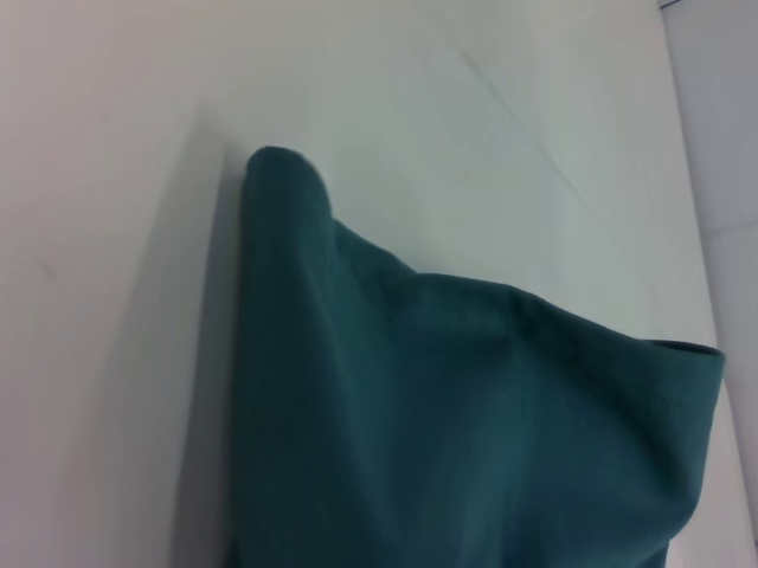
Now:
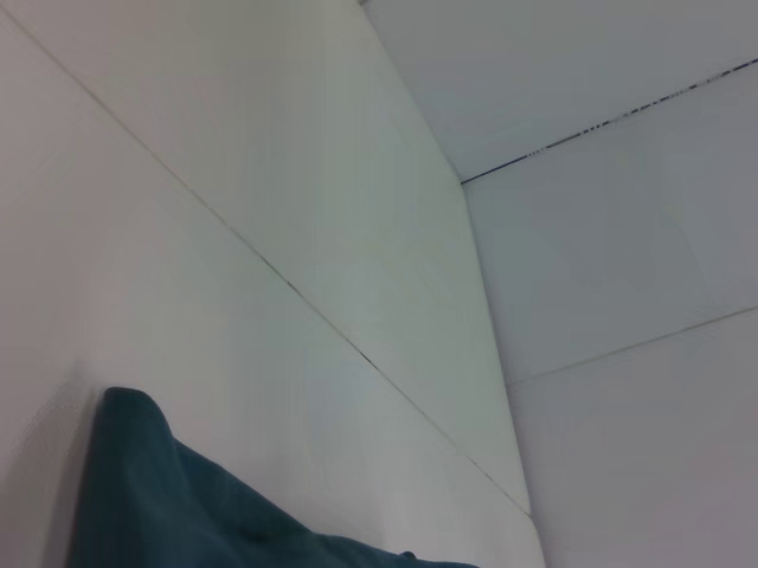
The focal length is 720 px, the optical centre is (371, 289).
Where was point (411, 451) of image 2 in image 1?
[607, 283]
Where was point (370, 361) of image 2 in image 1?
[568, 183]
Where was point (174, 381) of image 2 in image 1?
[385, 166]
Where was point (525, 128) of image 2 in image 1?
out of view
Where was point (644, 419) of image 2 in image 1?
out of view
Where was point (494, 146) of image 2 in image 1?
out of view
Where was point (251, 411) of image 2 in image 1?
[457, 211]
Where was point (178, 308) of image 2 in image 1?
[386, 91]
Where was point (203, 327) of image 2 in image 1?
[409, 115]
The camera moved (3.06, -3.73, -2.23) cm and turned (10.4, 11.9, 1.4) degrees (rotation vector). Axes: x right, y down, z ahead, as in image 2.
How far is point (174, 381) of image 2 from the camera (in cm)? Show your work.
Same point in image 1: (385, 166)
Lens distortion: small
Without the rotation = (385, 166) rotated by (-10.4, -11.9, -1.4) degrees = (233, 299)
Parallax in y = 299 − 381 = -82 px
Pixels from centre = 299 − 289 = 10 px
Depth = (focal length × move down − pixels from centre × move ahead) / parallax = (720 × (-3.73) − 10 × (-2.23)) / (-82) = (-2685.6 − (-22.3)) / (-82) = -2663.3 / (-82) = 32.5 cm
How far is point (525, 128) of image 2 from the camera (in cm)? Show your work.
Same point in image 1: out of view, so can't triangulate
Estimated depth ≈ 114.5 cm
